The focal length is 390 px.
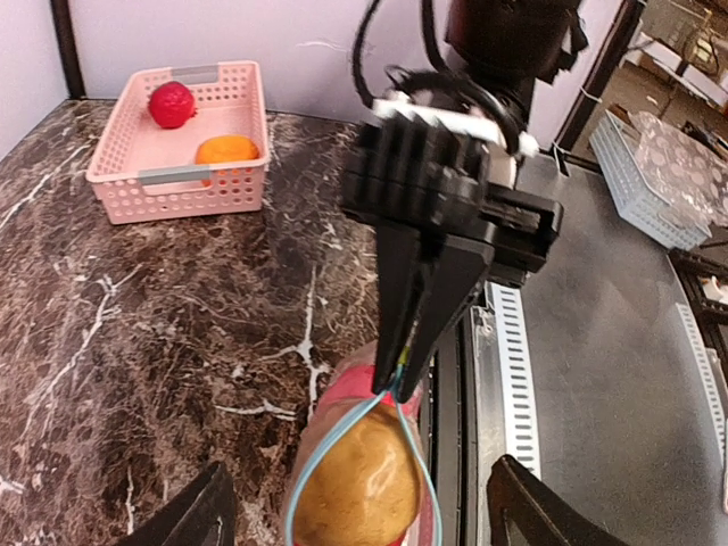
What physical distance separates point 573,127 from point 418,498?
0.710 metres

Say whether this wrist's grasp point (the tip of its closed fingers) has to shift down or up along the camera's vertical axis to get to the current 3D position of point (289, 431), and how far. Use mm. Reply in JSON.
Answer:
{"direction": "down", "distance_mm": 80}

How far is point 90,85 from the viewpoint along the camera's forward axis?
2.117ft

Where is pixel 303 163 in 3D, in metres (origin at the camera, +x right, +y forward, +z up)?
(-0.072, 0.534, 0.157)

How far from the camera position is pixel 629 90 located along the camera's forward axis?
2.612m

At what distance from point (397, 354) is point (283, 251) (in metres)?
0.281

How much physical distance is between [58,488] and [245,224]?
34.6cm

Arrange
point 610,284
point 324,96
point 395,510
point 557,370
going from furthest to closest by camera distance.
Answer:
point 324,96 → point 610,284 → point 557,370 → point 395,510

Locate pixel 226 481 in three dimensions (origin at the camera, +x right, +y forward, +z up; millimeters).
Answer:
(-34, 90, -55)

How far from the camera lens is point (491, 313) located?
0.418 m

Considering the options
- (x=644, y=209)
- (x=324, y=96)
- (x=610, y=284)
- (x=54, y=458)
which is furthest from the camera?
(x=324, y=96)

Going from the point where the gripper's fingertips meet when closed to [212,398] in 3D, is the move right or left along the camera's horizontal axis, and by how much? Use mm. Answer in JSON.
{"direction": "left", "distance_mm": 127}

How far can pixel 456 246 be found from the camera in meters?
0.152

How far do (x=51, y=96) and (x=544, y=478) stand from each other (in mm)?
1006

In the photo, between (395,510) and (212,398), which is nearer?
(395,510)

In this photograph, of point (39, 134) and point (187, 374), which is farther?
point (39, 134)

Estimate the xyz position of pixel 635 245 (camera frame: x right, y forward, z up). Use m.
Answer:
(0.487, 0.555, 0.051)

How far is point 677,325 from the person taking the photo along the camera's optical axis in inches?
18.02

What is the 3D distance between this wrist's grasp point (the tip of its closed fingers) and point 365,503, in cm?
7.1

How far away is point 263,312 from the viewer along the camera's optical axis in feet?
1.242

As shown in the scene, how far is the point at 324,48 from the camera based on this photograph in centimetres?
59.3

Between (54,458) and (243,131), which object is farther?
(243,131)

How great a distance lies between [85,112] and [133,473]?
63.7 centimetres

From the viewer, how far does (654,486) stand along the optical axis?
0.302 m

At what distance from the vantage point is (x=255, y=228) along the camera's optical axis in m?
0.444

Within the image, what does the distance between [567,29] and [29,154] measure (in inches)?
28.92

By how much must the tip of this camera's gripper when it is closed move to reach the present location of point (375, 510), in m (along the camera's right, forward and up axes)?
(0.007, 0.055, -0.048)
